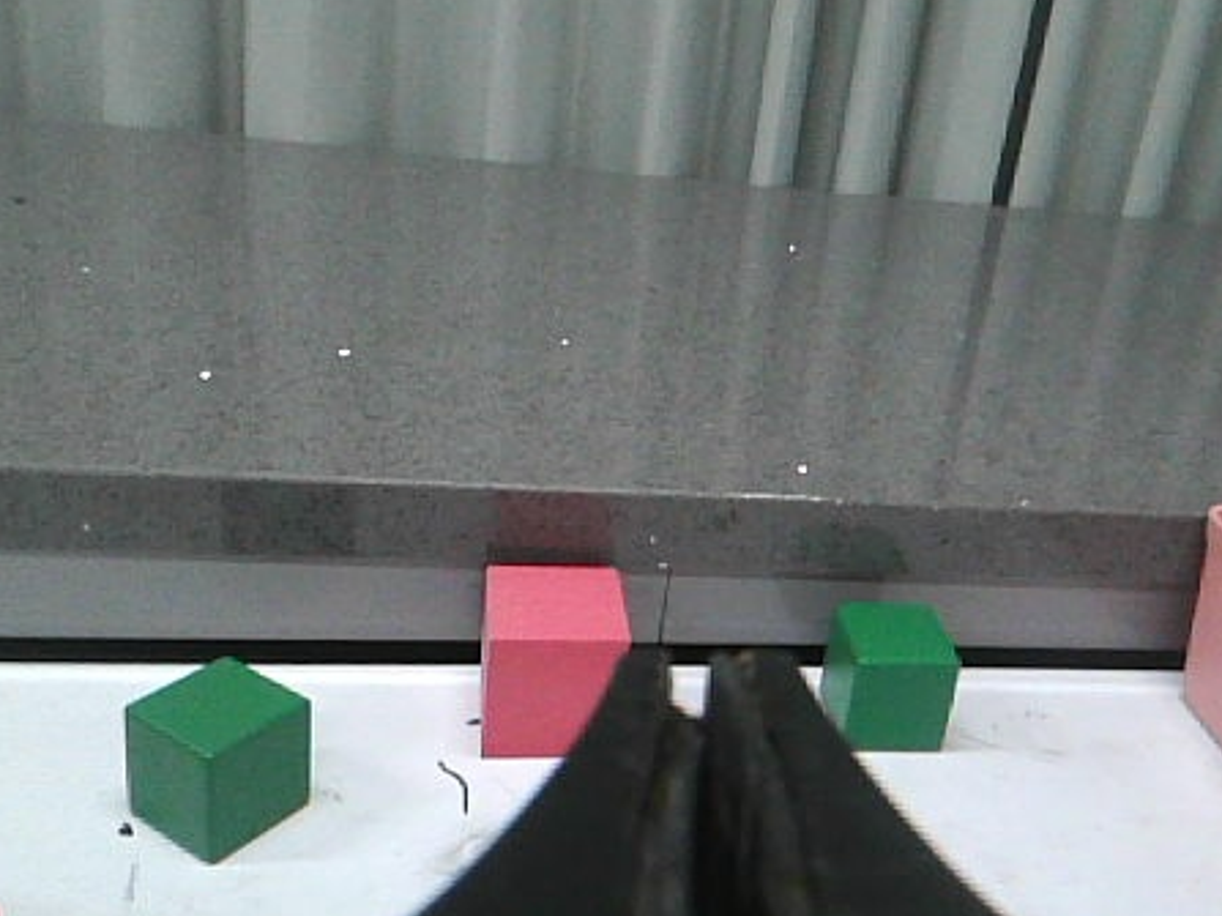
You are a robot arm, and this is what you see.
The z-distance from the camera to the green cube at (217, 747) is 48 cm.
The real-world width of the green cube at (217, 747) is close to 7 cm.
